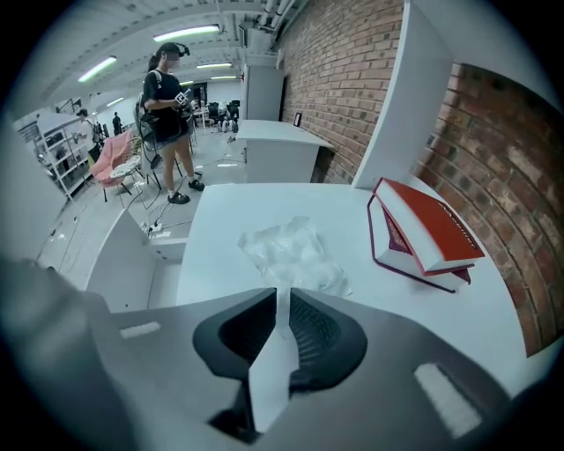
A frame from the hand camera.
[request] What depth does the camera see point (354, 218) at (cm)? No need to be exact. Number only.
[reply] 23
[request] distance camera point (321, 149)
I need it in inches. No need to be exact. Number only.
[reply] 37
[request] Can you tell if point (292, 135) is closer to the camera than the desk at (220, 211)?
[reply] nope
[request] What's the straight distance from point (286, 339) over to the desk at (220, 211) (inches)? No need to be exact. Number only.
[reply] 8
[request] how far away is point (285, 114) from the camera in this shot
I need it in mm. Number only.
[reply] 1643
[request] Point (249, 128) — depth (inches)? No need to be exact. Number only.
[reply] 37
